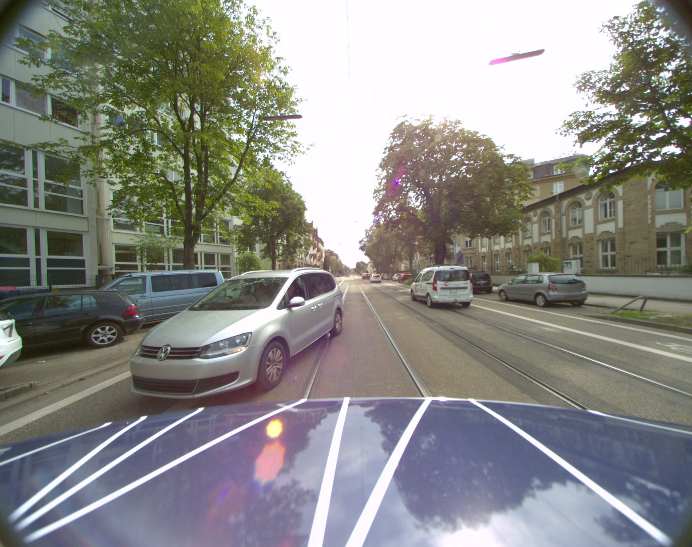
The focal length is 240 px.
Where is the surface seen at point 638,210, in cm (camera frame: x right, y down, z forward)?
(1913, -432, 1597)

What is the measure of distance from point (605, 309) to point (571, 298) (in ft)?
4.34

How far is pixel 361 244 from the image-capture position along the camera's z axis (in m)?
71.4

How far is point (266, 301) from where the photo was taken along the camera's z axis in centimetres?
515

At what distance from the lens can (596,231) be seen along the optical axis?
18.7 metres

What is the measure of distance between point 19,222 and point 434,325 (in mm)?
18382

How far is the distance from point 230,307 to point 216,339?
2.02 metres

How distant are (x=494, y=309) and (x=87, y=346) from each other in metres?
13.4

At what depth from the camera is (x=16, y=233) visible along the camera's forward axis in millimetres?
12909

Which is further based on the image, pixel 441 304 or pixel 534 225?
pixel 534 225

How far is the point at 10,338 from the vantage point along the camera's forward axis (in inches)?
173

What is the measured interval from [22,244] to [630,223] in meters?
37.6

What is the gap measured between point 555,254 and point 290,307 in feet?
89.3

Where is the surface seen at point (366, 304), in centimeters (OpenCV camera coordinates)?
(106, 153, 1327)

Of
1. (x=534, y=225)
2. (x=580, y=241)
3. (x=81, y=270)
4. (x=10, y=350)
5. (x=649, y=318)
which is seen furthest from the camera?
(x=534, y=225)

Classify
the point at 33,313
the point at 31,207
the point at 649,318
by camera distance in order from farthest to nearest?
the point at 31,207 → the point at 649,318 → the point at 33,313

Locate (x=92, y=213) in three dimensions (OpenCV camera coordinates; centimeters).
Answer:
(-1377, -338, 1314)

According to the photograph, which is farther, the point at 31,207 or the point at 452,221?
the point at 452,221

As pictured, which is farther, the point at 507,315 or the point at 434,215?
the point at 434,215

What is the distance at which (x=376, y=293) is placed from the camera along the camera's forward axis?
1992 centimetres

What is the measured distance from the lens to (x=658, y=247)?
18022 mm

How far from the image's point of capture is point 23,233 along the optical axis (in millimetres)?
12525

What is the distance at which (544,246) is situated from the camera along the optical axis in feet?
77.7
